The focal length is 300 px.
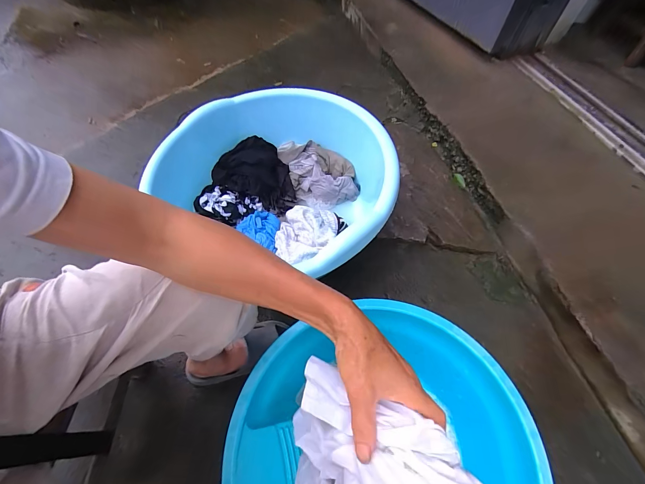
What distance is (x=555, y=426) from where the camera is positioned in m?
0.620

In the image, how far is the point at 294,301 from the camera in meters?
0.297

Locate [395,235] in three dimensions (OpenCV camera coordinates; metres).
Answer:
(0.197, -0.018, 0.812)

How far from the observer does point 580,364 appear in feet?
2.117

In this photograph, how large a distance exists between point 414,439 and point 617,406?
62.3 cm

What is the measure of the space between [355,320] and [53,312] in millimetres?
364

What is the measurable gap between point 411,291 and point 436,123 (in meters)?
0.631

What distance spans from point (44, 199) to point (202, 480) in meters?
0.667

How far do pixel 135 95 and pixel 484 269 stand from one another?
1.510 meters

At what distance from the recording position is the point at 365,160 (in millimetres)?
798

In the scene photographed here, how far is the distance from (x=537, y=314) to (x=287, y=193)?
70.4 centimetres

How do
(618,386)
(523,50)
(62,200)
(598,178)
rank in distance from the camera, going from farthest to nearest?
(523,50) > (598,178) > (618,386) > (62,200)

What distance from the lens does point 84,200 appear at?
0.782 ft

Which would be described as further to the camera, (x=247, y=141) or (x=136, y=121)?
(x=136, y=121)

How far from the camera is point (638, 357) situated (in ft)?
1.947

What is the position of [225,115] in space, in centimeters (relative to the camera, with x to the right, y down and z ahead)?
(-26.4, -34.5, 81.8)

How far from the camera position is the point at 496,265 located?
801 mm

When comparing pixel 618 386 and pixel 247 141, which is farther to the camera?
pixel 247 141

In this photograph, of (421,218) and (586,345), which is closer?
(586,345)

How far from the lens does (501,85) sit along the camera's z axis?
107.3 centimetres

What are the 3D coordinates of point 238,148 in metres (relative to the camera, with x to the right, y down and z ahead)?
(-0.239, -0.266, 0.850)

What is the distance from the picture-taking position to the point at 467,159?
91.7 cm

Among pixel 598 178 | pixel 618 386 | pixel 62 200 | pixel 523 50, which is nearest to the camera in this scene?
pixel 62 200
